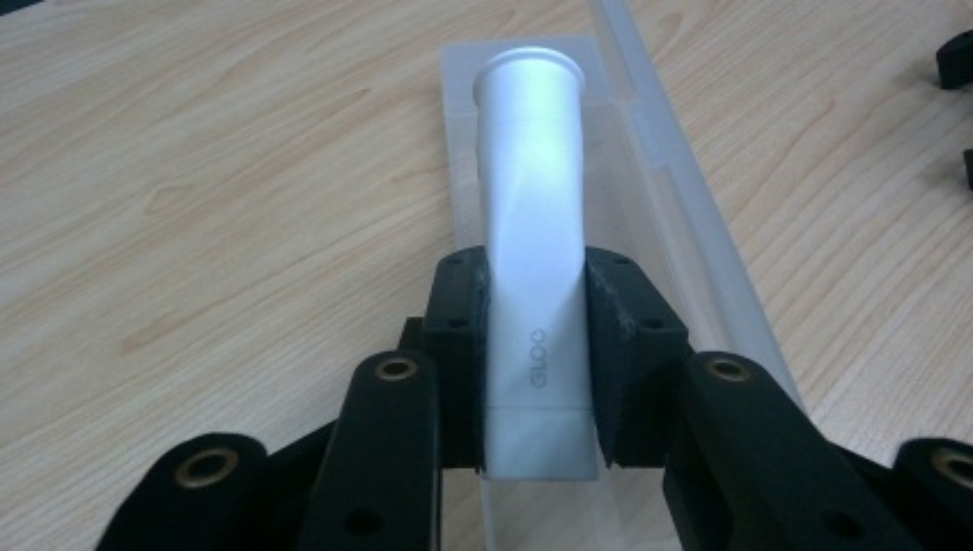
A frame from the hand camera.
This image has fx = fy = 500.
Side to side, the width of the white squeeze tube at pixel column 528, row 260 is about two centimetres.
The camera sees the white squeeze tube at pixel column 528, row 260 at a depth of ten centimetres.
